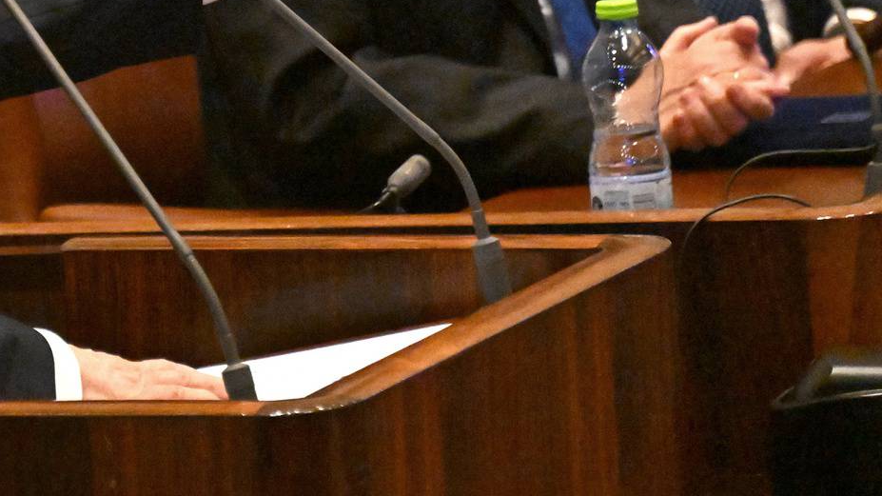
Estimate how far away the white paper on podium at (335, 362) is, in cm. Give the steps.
Endpoints: (245, 365), (447, 326)
Actual size ≈ 14.4 cm
Size in the image = √((447 − 245)² + (365 − 326)²) = 206 px
Focal length ≈ 12360 px
Depth = focal length × actual size / size in the image = 12360 × 14.4 / 206 = 864.0 cm
